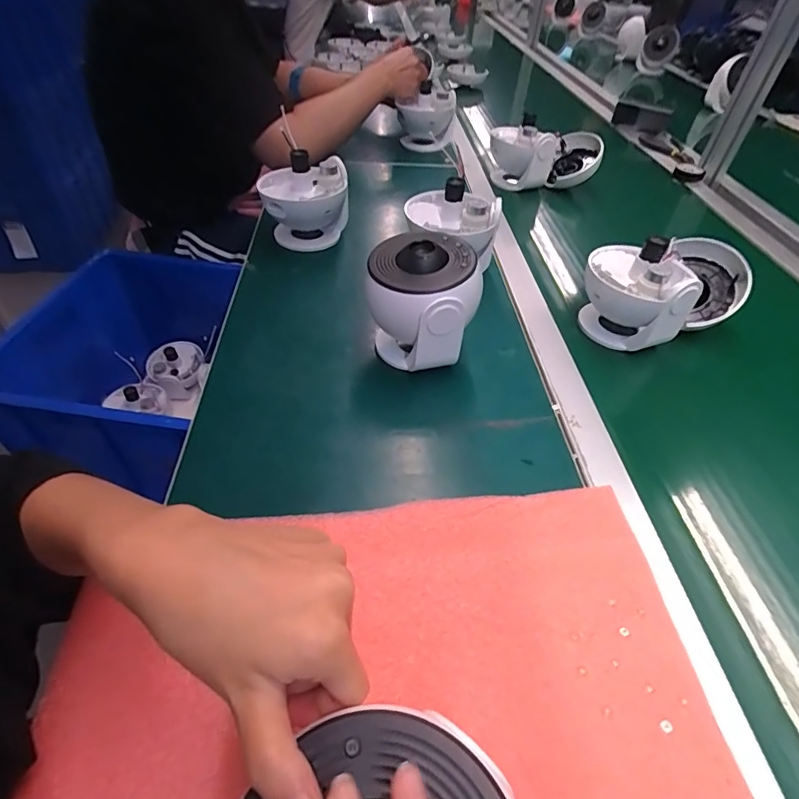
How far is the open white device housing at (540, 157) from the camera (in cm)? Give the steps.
Edges: (490, 152), (604, 152)
True size: about 20.6 cm
Size in the image = 604 - 490 = 114 px
Focal length: about 470 px
Distance from the camera = focal length * true size / size in the image = 470 * 20.6 / 114 = 84.9 cm
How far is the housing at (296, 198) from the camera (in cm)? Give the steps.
Edges: (321, 161), (321, 251)
True size: about 12.5 cm
Size in the image = 251 - 161 = 90 px
Distance from the camera = focal length * true size / size in the image = 470 * 12.5 / 90 = 65.3 cm
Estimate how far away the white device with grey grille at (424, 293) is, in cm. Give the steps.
Edges: (423, 230), (423, 370)
True size: about 14.4 cm
Size in the image = 370 - 230 = 140 px
Distance from the camera = focal length * true size / size in the image = 470 * 14.4 / 140 = 48.3 cm
